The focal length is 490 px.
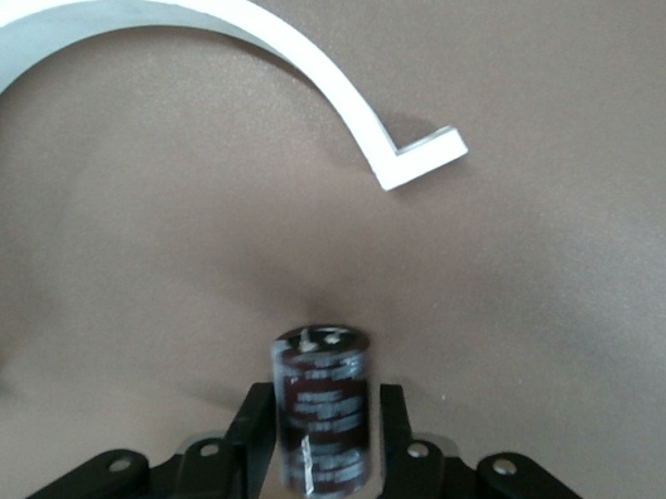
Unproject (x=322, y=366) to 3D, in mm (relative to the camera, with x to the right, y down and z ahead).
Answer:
(-3, 33, 140)

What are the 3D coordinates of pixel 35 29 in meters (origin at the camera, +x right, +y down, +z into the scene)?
(-0.082, -0.061, 0.137)

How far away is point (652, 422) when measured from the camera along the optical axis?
17.0cm

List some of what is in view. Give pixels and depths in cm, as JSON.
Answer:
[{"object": "white curved hook", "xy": [201, 13], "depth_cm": 13.3}, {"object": "dark brown electrolytic capacitor", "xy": [322, 422], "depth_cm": 14.2}]

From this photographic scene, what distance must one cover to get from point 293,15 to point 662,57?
11.7cm

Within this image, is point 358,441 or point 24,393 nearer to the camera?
point 358,441

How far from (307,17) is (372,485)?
6.37 inches

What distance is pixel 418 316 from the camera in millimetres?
166

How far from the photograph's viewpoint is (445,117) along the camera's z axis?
15.4 centimetres

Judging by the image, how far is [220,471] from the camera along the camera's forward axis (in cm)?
11.0

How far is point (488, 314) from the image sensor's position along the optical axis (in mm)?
165

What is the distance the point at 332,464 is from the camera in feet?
0.47

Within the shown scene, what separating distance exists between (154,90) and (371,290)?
0.10 m

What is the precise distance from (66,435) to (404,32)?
0.18 m

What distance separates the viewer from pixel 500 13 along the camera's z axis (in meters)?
0.15

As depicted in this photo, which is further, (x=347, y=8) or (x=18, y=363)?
(x=18, y=363)

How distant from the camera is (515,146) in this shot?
155 mm
